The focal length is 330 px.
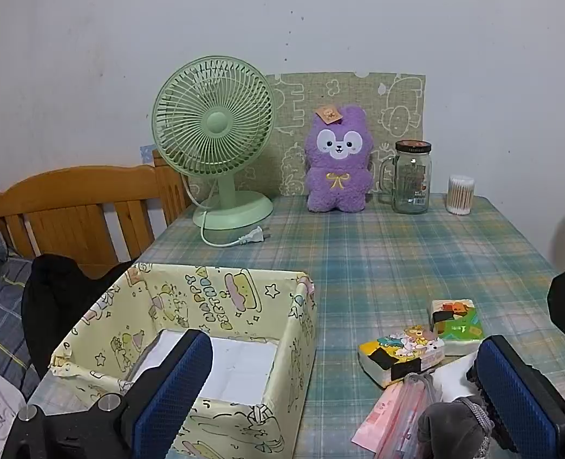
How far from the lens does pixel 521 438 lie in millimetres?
56

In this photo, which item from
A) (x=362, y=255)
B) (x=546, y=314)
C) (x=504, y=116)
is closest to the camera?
(x=546, y=314)

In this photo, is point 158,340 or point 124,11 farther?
point 124,11

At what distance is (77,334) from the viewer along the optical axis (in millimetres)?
245

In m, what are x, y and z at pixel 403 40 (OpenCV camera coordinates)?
(0.239, -0.409, 0.595)

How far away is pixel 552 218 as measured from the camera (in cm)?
68.7

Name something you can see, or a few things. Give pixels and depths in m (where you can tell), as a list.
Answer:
- cotton swab tub (460, 196): 0.598 m
- green fan (217, 142): 0.539 m
- purple plush (339, 166): 0.636 m
- grey rolled sock (453, 434): 0.172 m
- pink packet (385, 412): 0.241 m
- glass jar (412, 178)

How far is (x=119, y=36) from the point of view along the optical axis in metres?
0.665

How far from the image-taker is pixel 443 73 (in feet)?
1.994

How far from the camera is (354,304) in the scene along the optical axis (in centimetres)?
40.1

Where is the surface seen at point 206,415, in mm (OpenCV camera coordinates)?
(-51, 112, 178)

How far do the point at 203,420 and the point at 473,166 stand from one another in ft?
2.471

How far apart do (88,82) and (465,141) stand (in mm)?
970

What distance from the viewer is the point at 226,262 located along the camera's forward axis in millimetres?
527

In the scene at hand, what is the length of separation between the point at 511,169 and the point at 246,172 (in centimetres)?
64.5

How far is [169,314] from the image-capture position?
1.156ft

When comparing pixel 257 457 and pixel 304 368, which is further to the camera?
pixel 304 368

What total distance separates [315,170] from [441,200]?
0.296 meters
